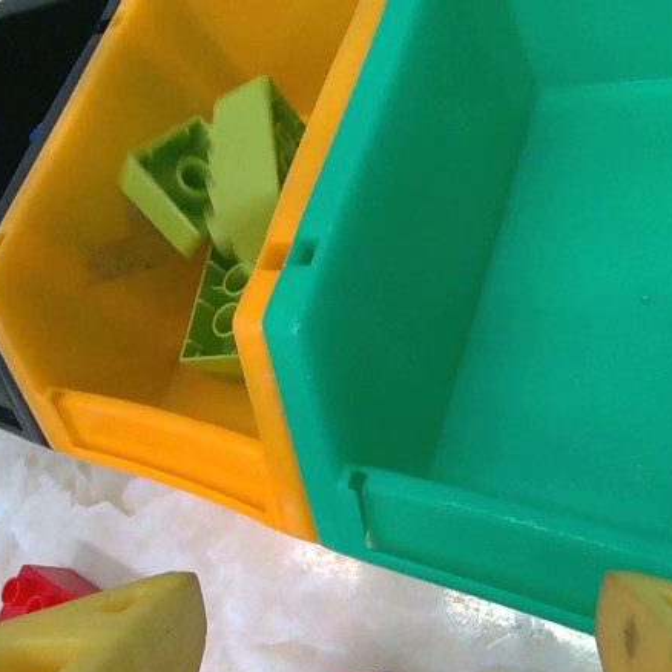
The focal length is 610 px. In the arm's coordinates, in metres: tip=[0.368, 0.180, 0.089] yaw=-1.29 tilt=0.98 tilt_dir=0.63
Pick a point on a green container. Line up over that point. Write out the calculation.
Green container: at (576, 321)
Going straight down, the gripper lands at: (532, 625)
Offset right in the image ≈ 0.021 m
Offset up in the image ≈ 0.081 m
Image right, in the arm's axes = (cos(yaw), sin(yaw)) = (cos(-1.29), sin(-1.29)) = (0.277, -0.961)
Image up, in the arm's axes = (-sin(yaw), cos(yaw)) = (0.961, 0.277)
Move = offset right · image right + offset up · image up = 0.021 · (0.277, -0.961) + 0.081 · (0.961, 0.277) = (0.084, 0.002) m
New position = tip + move = (0.368, 0.180) + (0.084, 0.002) = (0.452, 0.182) m
Distance to move = √(0.084² + 0.002²) = 0.084 m
Lined up before the move (within 0.02 m)? 0.084 ≥ 0.02, so no
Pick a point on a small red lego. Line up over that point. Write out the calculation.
Small red lego: at (40, 586)
Going straight down, the gripper lands at: (532, 625)
Offset right in the image ≈ -0.172 m
Offset up in the image ≈ 0.015 m
Image right, in the arm's axes = (cos(yaw), sin(yaw)) = (cos(-1.29), sin(-1.29)) = (0.277, -0.961)
Image up, in the arm's axes = (-sin(yaw), cos(yaw)) = (0.961, 0.277)
Move = offset right · image right + offset up · image up = -0.172 · (0.277, -0.961) + 0.015 · (0.961, 0.277) = (-0.033, 0.169) m
New position = tip + move = (0.368, 0.180) + (-0.033, 0.169) = (0.335, 0.349) m
Distance to move = √((-0.033)² + 0.169²) = 0.172 m
Lined up before the move (within 0.02 m)? 0.172 ≥ 0.02, so no
